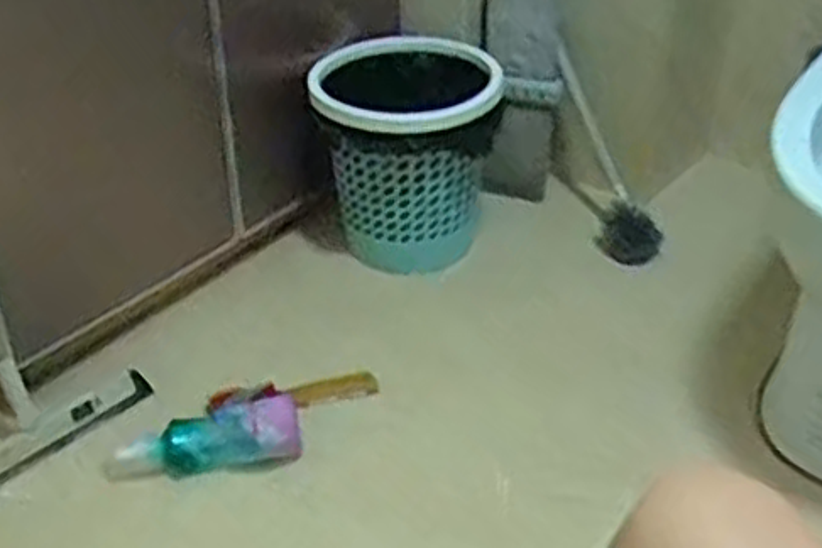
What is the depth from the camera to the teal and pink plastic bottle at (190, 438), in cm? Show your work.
Edge pixels: (104, 463), (300, 431)
Actual span parallel to the image plane ≈ 23.0 cm
Span in pixels = √((300 − 104)² + (463 − 431)²) = 199 px
Focal length ≈ 1030 px
Depth = focal length × actual span / span in pixels = 1030 × 23.0 / 199 = 119.0 cm
